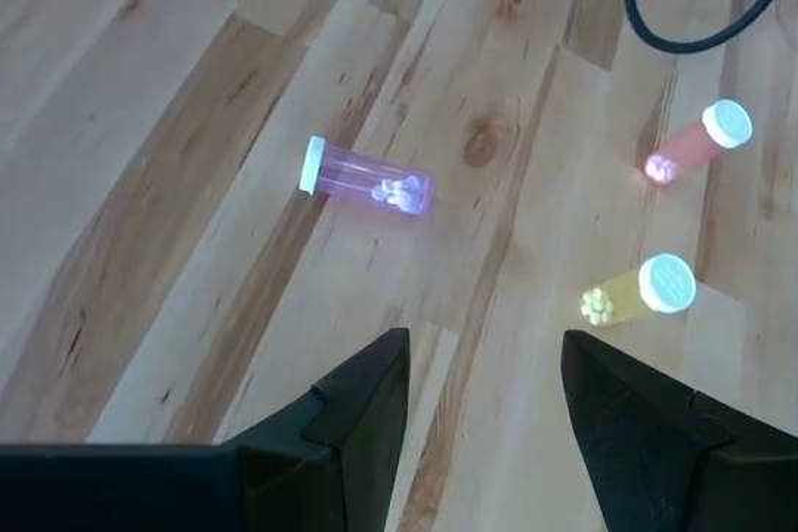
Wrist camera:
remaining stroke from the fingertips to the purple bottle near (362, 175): 6.2 in.
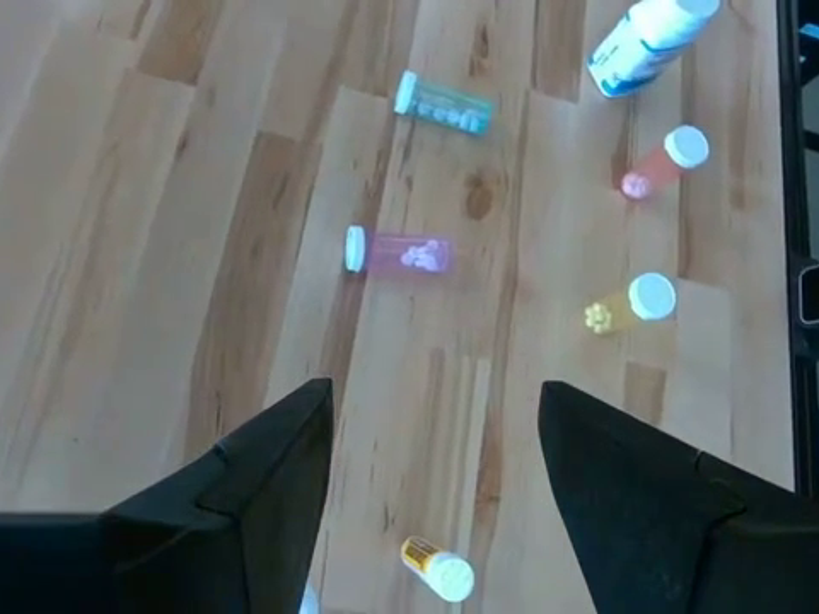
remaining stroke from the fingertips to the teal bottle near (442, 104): 12.0 in.
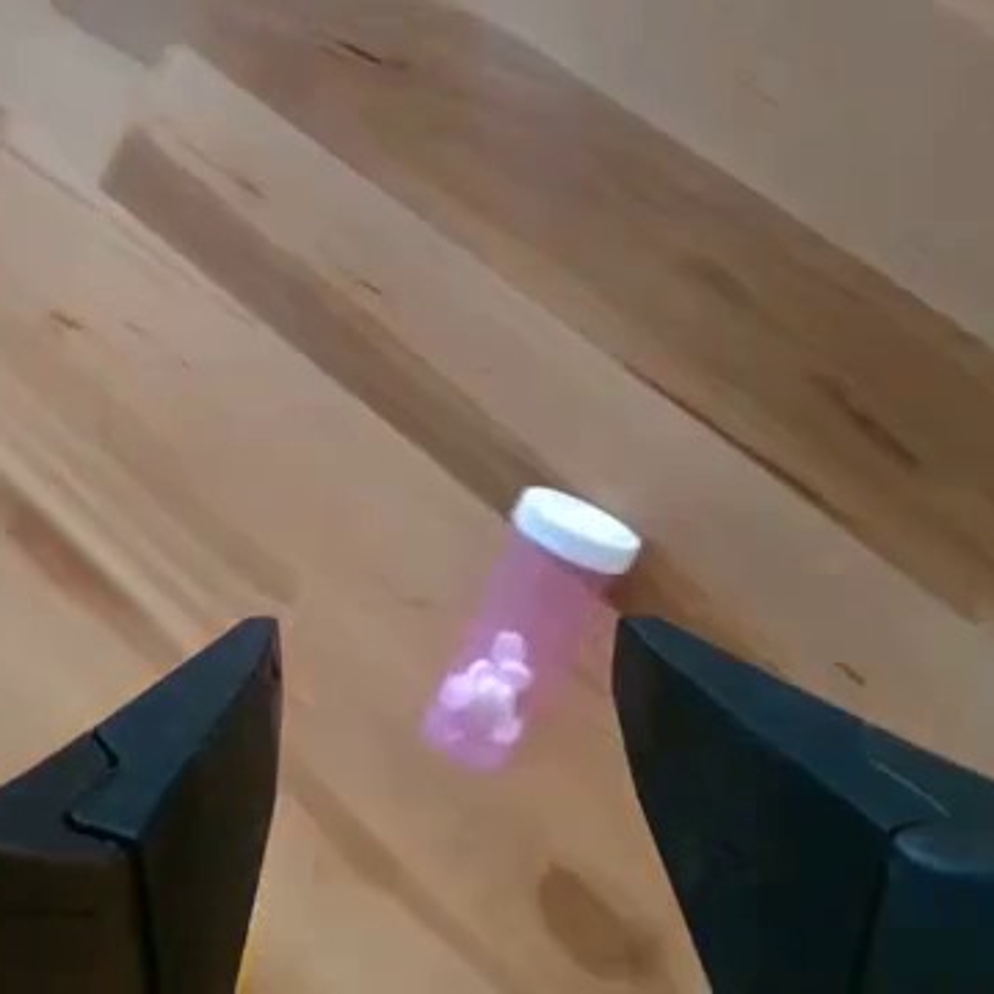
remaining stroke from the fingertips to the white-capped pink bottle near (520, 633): 3.7 in.
